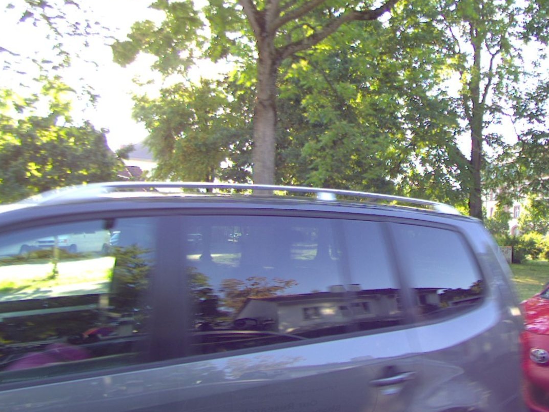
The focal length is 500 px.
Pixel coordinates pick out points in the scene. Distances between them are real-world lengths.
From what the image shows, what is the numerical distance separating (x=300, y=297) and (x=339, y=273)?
1.09 ft

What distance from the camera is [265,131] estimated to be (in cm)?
1012

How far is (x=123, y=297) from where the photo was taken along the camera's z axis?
283cm

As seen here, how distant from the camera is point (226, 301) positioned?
3216 mm

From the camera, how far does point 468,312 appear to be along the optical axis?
7.38ft

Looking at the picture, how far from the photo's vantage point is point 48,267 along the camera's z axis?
1801 millimetres

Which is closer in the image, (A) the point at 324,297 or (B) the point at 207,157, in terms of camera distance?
(A) the point at 324,297

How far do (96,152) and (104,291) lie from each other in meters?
14.3

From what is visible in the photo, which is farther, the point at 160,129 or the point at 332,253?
the point at 160,129

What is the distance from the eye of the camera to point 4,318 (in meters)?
2.88

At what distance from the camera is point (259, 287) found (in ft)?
9.04

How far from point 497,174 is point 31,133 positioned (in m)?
28.7

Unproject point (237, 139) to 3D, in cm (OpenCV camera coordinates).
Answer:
(-153, -271, 2234)

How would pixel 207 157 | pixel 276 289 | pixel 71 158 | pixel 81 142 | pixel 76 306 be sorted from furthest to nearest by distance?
pixel 207 157 → pixel 81 142 → pixel 71 158 → pixel 76 306 → pixel 276 289

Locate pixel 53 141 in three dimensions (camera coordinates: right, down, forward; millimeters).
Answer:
(-6621, -1839, 16274)

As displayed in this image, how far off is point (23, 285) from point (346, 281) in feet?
3.73

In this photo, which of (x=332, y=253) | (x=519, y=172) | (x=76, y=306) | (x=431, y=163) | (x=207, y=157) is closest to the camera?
(x=332, y=253)

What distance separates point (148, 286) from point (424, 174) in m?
19.4

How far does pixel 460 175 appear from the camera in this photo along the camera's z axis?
68.9ft

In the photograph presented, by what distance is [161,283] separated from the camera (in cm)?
180

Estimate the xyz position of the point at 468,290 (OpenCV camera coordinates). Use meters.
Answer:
(0.92, 0.38, 2.30)

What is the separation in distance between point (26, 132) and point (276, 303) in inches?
510
